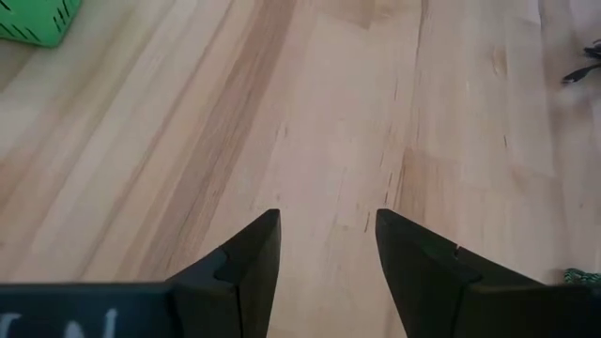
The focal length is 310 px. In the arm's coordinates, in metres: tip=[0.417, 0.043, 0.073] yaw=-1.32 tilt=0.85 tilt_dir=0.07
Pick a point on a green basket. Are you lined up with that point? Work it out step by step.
Green basket: pixel (36, 20)
Spot straight below the gripper: (295, 263)
Gap right in the picture ≈ -0.152 m
Gap up in the picture ≈ 0.116 m
Picture right, in the arm's axes = (cos(yaw), sin(yaw)) = (cos(-1.32), sin(-1.32)) = (0.248, -0.969)
Picture up, in the arm's axes = (-sin(yaw), cos(yaw)) = (0.969, 0.248)
Move = gap right · picture right + gap up · picture up = -0.152 · (0.248, -0.969) + 0.116 · (0.969, 0.248) = (0.075, 0.176) m
New position = tip + move = (0.417, 0.043) + (0.075, 0.176) = (0.492, 0.219) m
Distance to move = √(0.075² + 0.176²) = 0.191 m
Lined up (within 0.02 m)? 0.191 ≥ 0.02, so no
